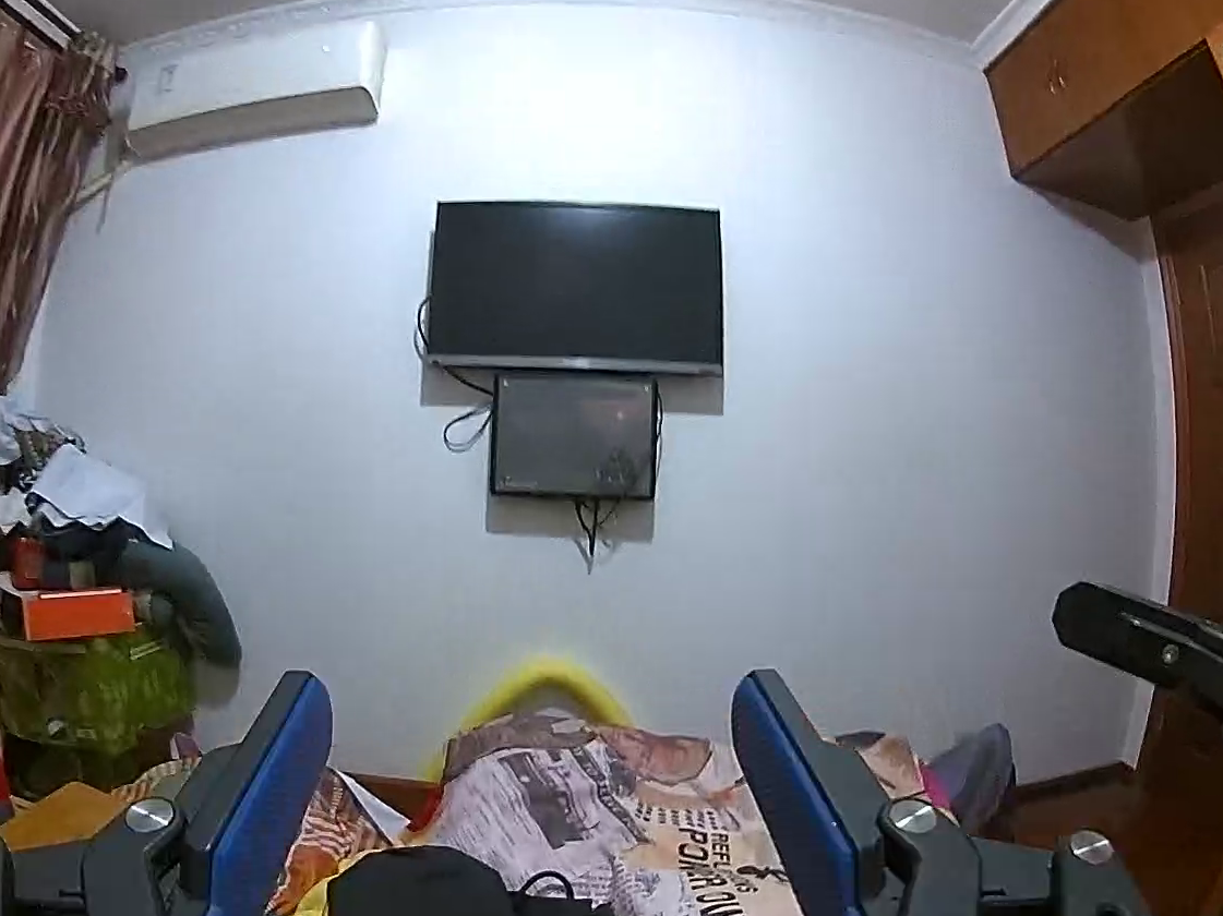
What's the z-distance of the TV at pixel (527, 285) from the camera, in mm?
1568 mm.
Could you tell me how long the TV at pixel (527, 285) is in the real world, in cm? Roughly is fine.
72 cm.
